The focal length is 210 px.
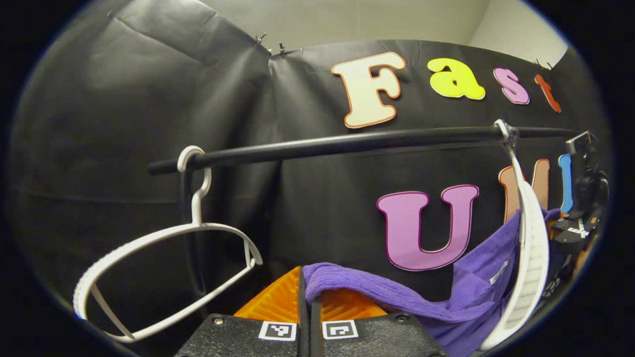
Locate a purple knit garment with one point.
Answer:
[460, 296]

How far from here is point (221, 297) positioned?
12.97 inches

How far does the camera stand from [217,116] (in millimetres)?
404

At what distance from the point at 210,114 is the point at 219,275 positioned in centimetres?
39.9

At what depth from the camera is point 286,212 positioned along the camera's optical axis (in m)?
0.538

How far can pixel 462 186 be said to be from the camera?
46.6 centimetres

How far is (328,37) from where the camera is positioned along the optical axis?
783mm

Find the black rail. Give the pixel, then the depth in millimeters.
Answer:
(359, 142), 160 millimeters

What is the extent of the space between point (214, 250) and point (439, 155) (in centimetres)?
62.7

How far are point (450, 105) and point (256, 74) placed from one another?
670 mm

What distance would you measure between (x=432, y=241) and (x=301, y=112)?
0.617 m

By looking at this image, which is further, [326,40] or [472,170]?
[326,40]

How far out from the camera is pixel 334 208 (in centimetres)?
54.9

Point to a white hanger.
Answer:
[530,251]

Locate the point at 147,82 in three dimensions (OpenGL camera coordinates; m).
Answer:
(-0.309, 0.199, -0.231)

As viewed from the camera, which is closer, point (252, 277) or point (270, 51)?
point (252, 277)

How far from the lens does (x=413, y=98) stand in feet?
1.848

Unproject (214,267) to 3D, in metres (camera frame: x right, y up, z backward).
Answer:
(-0.209, -0.212, -0.342)

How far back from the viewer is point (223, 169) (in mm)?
406

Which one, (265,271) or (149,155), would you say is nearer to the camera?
(149,155)
